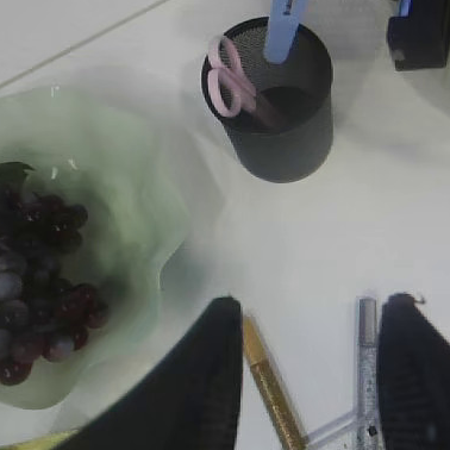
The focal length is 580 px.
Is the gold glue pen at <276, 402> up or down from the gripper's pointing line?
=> down
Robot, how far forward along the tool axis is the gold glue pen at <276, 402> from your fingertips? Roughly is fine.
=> around 0.22 meters
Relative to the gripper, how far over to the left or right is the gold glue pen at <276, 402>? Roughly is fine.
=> left: 0.02 meters
